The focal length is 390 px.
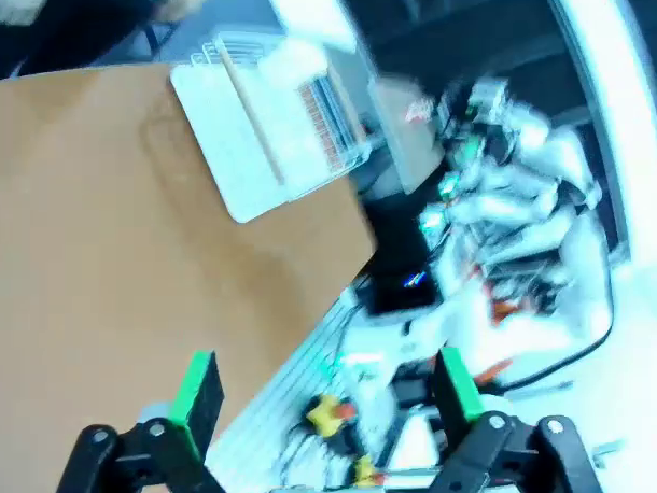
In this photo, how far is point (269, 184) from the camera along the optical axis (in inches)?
31.33

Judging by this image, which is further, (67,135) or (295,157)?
(295,157)

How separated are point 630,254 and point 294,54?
4901mm

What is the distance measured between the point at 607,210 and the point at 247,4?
14.676 feet

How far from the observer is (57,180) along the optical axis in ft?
1.322

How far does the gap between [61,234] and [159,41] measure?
151.2 cm

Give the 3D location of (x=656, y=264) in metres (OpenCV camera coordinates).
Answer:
(3.999, 0.204, 3.550)

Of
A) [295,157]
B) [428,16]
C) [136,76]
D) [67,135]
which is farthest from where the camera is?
[428,16]

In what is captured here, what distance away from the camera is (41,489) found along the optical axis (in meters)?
0.277

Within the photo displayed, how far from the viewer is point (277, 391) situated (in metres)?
0.795

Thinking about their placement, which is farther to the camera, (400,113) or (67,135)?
(400,113)

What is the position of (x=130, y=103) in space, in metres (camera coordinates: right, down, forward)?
(-0.308, -0.224, 0.530)

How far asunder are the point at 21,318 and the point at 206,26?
2321 mm

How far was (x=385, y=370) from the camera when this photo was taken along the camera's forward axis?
1.034 metres

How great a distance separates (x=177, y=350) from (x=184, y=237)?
174 millimetres

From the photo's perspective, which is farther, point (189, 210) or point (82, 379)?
point (189, 210)

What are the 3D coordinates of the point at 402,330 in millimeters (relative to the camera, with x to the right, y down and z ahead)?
(200, 229, 1030)

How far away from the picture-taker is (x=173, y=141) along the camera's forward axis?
1.956 feet

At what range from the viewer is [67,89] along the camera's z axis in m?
0.430

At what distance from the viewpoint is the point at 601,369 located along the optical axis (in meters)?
2.840

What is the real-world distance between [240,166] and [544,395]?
3324mm

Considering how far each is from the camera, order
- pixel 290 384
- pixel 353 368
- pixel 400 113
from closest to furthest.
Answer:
pixel 290 384, pixel 353 368, pixel 400 113

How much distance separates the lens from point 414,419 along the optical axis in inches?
48.11
